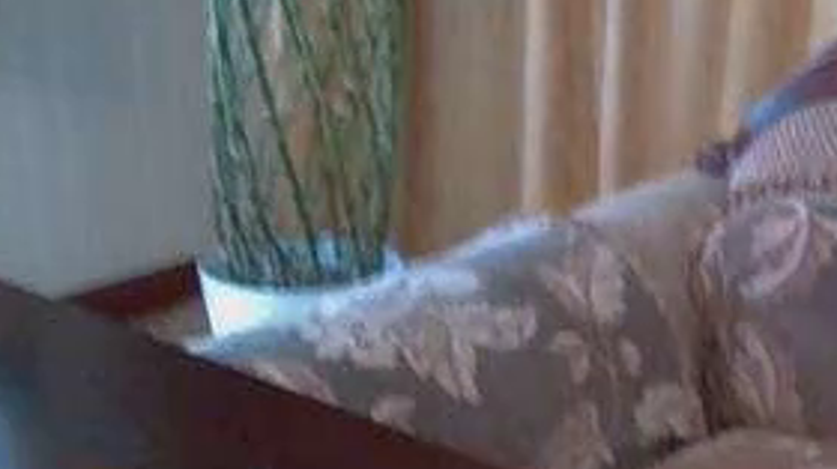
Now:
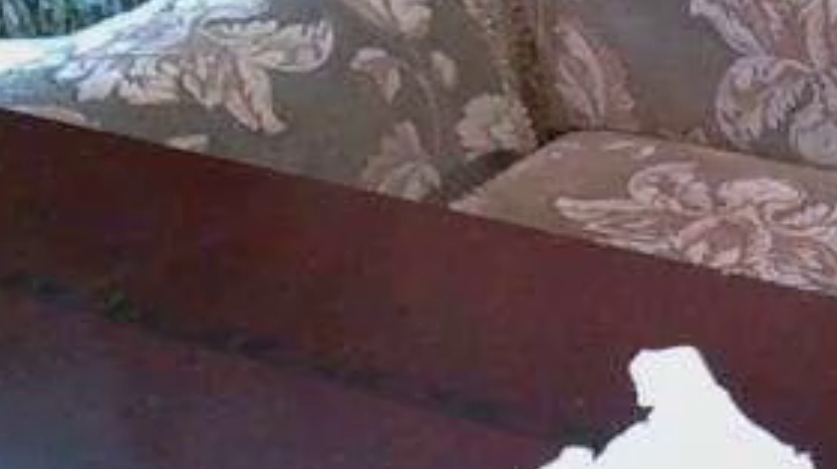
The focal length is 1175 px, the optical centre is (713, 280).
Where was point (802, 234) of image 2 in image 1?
out of view
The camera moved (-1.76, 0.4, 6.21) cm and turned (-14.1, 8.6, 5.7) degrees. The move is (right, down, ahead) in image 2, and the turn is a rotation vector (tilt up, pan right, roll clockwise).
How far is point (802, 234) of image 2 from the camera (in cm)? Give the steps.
Match in image 1: out of view, so can't triangulate
Depth ≈ 109.9 cm
